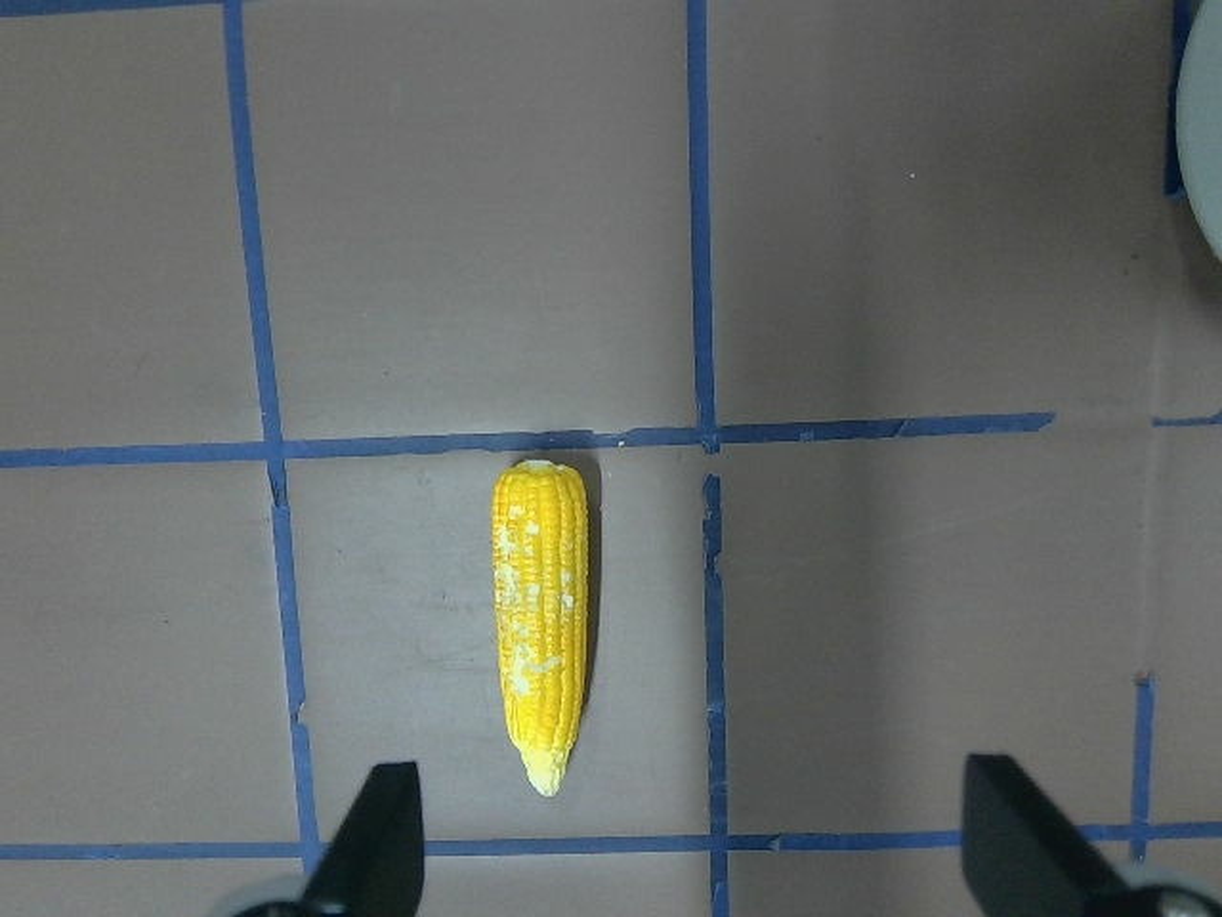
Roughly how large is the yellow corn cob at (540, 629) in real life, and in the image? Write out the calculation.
Physical span ~ 18.1 cm
Edge pixels: (540, 461), (540, 791)
Apparent span = 791 - 461 = 330 px
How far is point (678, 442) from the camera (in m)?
0.481
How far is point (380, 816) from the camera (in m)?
0.126
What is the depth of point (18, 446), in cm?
49.2
